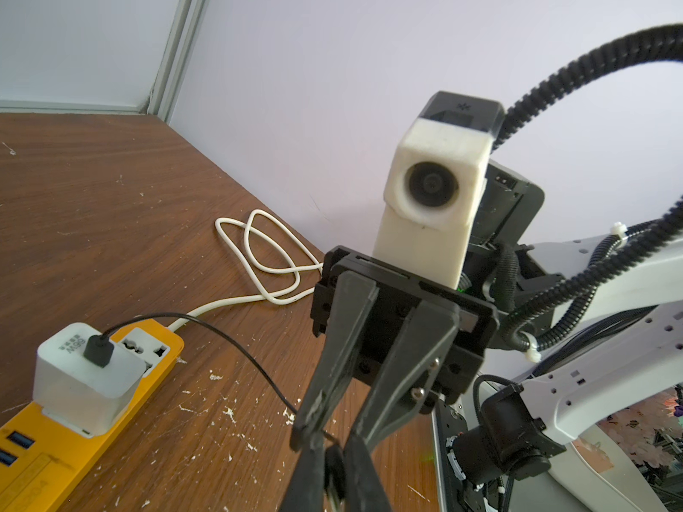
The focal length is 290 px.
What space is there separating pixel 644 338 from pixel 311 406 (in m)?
0.39

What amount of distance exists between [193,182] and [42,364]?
15.69 inches

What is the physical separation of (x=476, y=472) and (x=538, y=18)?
61.6 centimetres

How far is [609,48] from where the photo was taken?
109 mm

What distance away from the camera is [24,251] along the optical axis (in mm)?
254

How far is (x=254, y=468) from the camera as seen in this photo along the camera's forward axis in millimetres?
246

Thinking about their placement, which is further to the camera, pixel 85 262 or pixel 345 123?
pixel 345 123

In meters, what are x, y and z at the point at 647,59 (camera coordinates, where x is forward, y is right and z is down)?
(0.108, 0.105, -0.063)

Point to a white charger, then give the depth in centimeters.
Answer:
(84, 377), 15.2 centimeters

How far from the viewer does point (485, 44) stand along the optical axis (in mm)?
476

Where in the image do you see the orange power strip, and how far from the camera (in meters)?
[30, 447], 0.153 meters

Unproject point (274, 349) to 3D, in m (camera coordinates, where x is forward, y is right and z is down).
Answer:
(0.355, -0.086, 0.112)

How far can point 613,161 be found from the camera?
0.49 metres

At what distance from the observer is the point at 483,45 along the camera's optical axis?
478 mm

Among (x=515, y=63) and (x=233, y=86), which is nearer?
(x=515, y=63)

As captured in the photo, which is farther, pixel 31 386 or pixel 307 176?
pixel 307 176

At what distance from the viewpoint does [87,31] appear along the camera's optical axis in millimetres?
410

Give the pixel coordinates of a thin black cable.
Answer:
(241, 348)

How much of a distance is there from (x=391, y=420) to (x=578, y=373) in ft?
1.16

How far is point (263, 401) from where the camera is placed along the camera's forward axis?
29.7 cm
